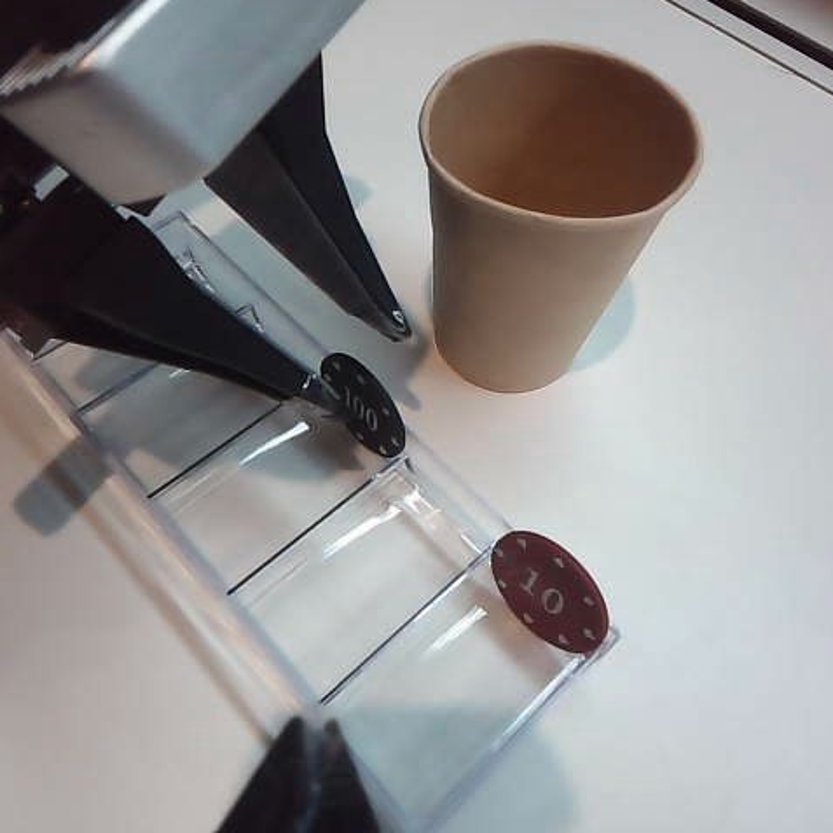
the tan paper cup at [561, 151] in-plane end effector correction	0.061 meters right, 0.019 meters up
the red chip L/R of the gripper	right
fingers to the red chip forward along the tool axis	0.099 meters
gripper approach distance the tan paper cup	0.202 meters
